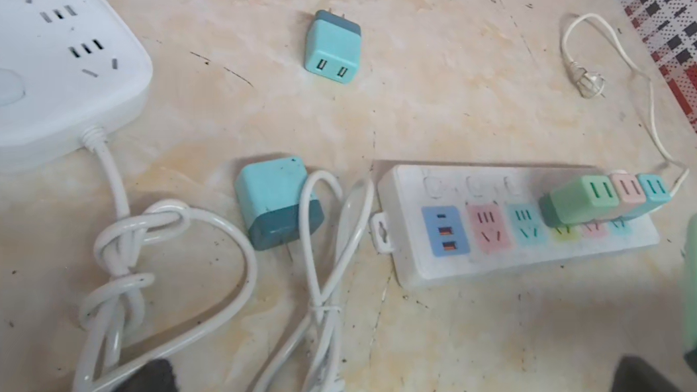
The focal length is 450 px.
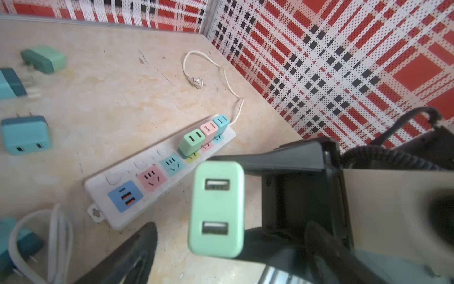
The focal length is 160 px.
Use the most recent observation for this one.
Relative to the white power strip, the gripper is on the right.
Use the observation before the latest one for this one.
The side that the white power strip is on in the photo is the right.
